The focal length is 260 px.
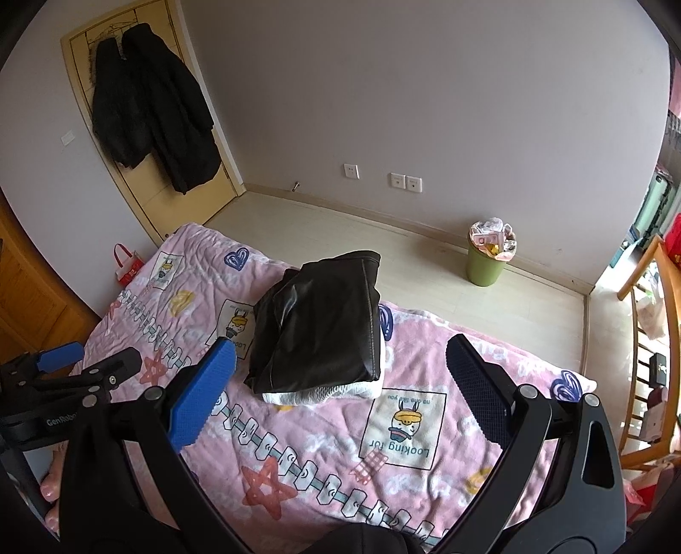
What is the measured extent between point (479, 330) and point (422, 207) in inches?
29.07

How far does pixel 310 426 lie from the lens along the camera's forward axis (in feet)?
1.800

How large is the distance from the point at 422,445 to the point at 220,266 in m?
0.902

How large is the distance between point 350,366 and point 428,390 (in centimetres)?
21.7

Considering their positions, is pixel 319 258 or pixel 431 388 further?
pixel 319 258

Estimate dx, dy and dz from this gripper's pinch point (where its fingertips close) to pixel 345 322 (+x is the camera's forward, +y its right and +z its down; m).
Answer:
(0.441, 0.007, 0.082)

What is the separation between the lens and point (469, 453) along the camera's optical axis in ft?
1.435

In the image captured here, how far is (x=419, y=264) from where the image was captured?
4.685 feet

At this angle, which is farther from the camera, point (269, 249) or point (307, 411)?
point (269, 249)

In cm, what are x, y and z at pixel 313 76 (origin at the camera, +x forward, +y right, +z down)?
(112.3, -14.6, -101.4)

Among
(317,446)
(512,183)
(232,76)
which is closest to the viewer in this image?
(317,446)

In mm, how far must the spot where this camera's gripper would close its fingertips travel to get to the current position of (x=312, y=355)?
427

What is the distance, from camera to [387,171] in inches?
54.11

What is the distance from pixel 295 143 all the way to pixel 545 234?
1.587 metres

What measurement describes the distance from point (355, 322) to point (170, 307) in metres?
0.768

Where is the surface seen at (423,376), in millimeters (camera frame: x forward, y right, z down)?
(576, 197, 260)

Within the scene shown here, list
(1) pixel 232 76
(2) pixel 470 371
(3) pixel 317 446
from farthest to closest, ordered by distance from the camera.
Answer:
(1) pixel 232 76 > (3) pixel 317 446 > (2) pixel 470 371

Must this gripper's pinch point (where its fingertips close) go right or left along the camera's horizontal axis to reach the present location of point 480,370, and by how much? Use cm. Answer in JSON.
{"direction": "right", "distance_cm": 5.2}

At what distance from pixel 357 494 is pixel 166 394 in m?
0.587

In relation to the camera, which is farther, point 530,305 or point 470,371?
point 530,305

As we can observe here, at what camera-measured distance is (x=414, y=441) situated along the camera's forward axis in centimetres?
48.9

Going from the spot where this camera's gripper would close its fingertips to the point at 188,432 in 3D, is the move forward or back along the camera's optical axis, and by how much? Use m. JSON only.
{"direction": "back", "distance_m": 0.064}

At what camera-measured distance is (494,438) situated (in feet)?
0.217

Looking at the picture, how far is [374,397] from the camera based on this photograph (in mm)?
572

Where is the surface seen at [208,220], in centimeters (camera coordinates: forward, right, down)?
(212.6, -119.2, -42.4)

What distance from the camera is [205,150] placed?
5.376 ft

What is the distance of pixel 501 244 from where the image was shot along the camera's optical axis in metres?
1.063
